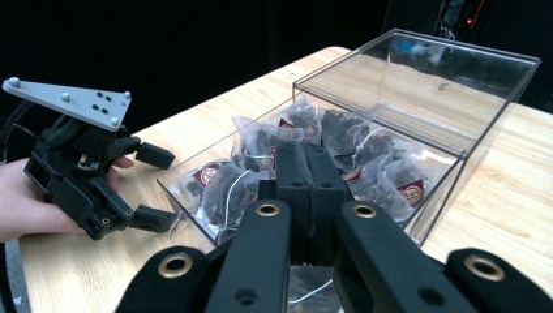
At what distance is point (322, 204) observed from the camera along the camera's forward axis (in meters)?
0.082

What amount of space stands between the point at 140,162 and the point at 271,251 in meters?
0.346

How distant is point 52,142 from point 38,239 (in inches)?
5.04

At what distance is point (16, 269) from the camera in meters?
0.276

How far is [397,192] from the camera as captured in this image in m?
0.179

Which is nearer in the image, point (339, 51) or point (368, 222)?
point (368, 222)

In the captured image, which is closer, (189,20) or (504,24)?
(189,20)

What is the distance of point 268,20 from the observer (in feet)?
4.175

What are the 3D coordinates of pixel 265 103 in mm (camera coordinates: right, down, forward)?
(-17, -82, 444)

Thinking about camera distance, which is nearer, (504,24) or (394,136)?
(394,136)

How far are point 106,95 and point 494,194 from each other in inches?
15.24

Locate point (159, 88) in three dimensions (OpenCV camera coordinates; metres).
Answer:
(-0.452, -0.266, 1.100)

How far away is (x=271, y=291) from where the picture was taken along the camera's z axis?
0.163 feet

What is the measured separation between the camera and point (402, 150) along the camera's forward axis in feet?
0.678

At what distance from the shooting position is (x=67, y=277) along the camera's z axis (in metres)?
0.252

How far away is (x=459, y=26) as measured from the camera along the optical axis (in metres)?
1.540

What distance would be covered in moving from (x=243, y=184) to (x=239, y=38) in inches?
46.07
